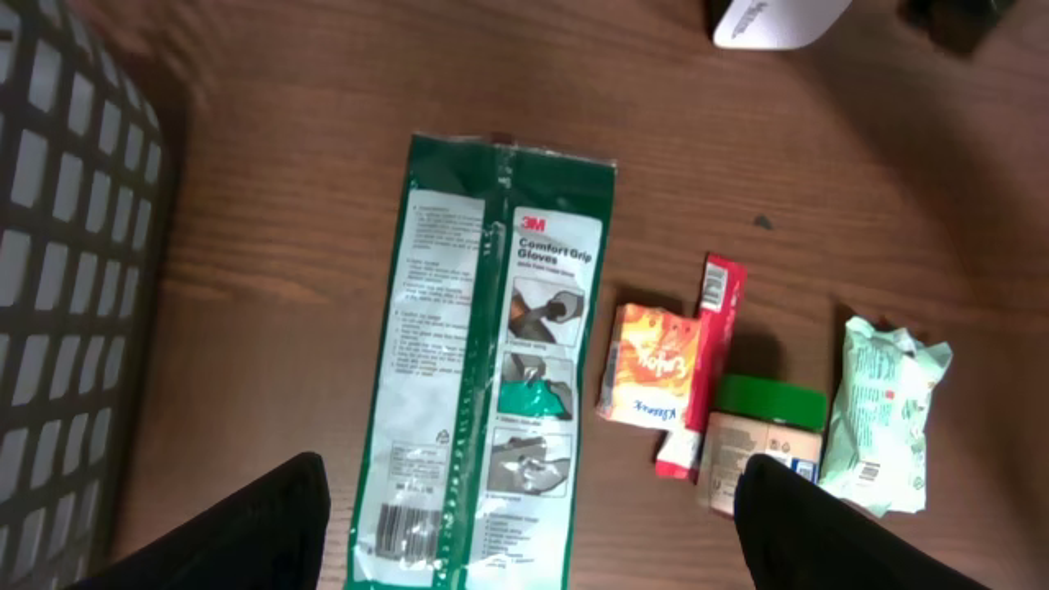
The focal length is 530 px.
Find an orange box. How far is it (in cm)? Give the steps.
Pixel: (649, 369)
Endpoints: (639, 426), (662, 310)
Apparent size = √((662 − 639)² + (426 − 310)²) = 118 px
Physical size ≈ 7.4 cm
Depth = focal length × physical size / apparent size = 530 × 7.4 / 118 = 33.2 cm
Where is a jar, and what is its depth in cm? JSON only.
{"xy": [771, 412], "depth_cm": 31.0}
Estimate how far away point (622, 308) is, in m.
0.344
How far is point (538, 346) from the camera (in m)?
0.337
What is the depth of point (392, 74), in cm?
35.9
